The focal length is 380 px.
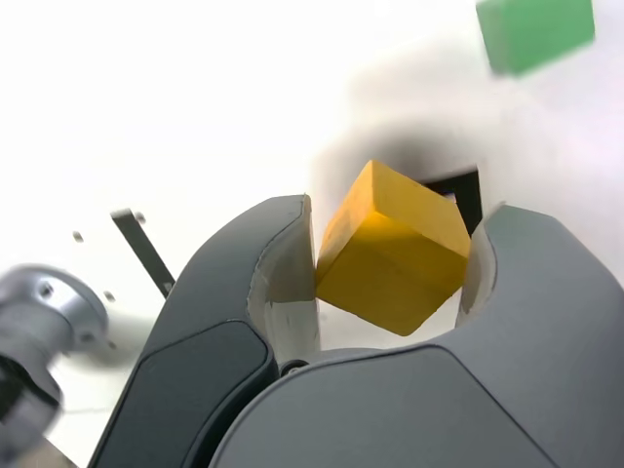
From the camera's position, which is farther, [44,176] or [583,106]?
[44,176]

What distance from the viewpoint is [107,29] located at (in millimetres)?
241

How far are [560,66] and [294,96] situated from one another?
0.554 feet

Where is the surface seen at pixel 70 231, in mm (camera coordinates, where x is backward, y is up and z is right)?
(-324, 3, -204)

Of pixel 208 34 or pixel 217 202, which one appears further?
pixel 217 202

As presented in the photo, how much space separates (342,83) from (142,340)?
0.317 metres

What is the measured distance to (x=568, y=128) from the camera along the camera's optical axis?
0.838ft

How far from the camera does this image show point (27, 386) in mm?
289

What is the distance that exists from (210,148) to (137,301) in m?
0.177

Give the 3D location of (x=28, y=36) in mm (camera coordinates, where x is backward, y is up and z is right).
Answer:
(-246, 129, -183)

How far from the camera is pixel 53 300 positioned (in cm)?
34.3

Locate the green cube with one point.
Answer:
(534,30)

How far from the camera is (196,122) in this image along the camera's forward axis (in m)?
0.269

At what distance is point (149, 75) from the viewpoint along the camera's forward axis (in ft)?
0.833

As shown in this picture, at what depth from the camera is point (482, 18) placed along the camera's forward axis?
223 millimetres

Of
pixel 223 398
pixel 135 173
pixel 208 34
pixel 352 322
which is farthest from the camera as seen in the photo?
pixel 352 322

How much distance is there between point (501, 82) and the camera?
24.3 cm

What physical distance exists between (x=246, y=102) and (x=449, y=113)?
0.138 m
